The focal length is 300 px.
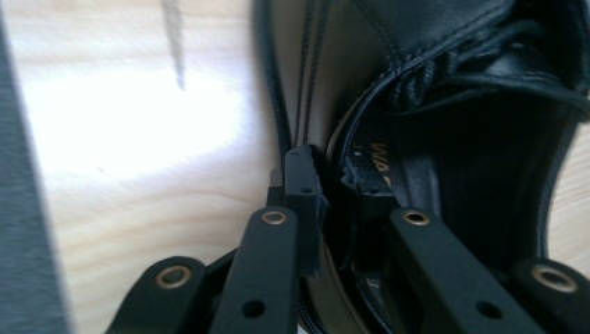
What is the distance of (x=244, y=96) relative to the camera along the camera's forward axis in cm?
16.5

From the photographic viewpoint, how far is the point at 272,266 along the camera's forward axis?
0.194 ft

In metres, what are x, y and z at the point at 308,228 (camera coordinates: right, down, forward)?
(0.003, 0.017, 0.081)

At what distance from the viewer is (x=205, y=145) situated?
158 mm

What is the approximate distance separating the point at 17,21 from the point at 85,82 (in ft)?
0.126

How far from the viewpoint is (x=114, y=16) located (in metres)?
0.150

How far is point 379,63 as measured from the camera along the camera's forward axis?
89mm

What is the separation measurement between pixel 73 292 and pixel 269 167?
0.112 metres

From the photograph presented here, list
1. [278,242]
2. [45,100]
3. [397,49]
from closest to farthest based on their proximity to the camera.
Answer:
1. [278,242]
2. [397,49]
3. [45,100]

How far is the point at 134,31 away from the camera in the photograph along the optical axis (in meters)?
0.152

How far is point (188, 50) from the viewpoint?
158 mm

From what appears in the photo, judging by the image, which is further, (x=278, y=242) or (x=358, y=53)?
(x=358, y=53)

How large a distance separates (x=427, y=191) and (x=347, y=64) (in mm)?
115

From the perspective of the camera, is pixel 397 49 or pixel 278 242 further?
pixel 397 49

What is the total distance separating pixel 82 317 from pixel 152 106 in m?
0.107

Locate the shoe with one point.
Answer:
(451, 105)

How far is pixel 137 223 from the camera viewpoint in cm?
14.8

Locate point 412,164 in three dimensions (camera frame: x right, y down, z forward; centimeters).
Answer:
(7.0, -0.1, 18.1)
